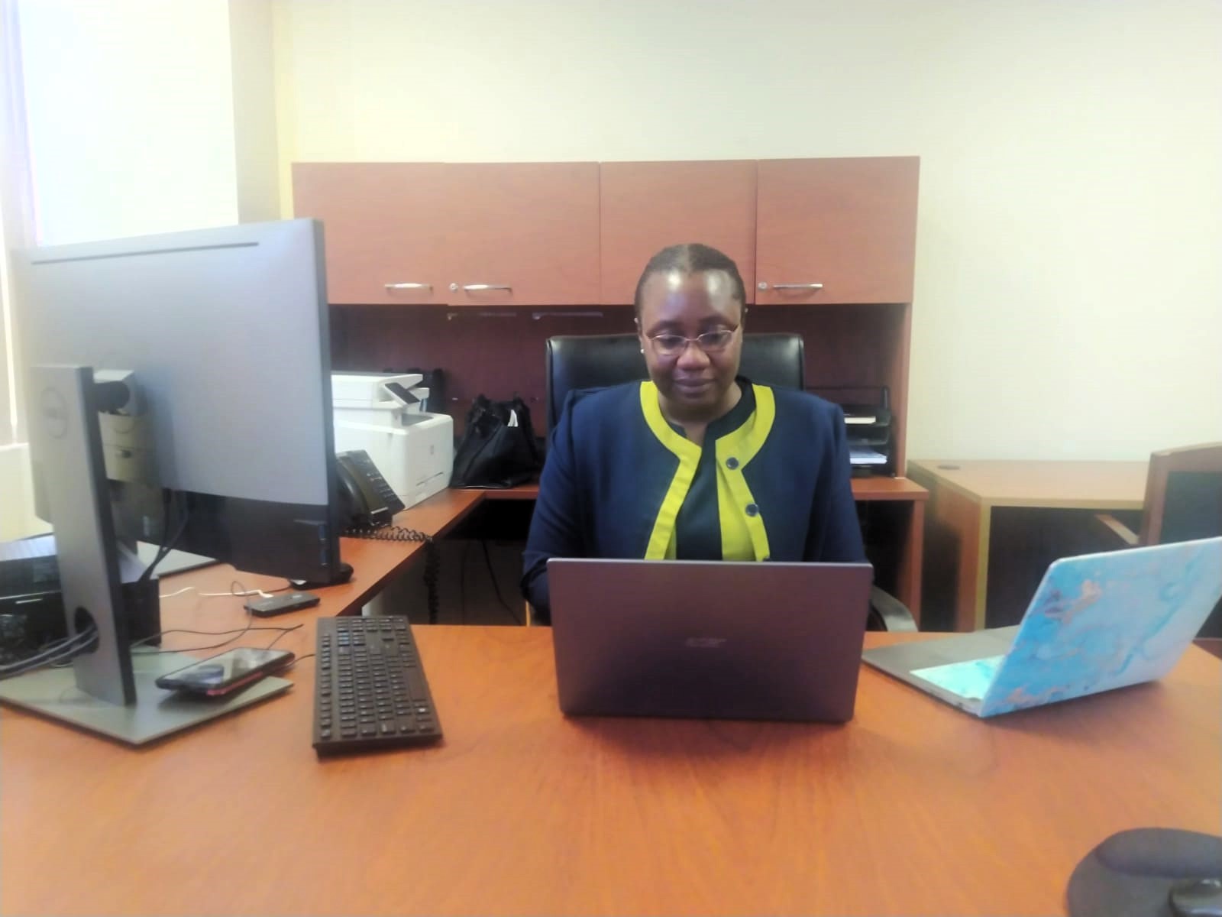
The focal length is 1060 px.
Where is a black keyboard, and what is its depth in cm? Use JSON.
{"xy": [370, 688], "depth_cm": 112.7}
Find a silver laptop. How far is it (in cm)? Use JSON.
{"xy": [709, 639], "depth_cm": 101.8}
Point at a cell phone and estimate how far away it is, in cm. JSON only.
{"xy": [226, 672], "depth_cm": 113.7}
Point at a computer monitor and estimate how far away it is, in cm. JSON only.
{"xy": [177, 411], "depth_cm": 110.1}
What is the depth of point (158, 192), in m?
2.600
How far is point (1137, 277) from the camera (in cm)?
273.9
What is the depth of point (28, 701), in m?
1.113
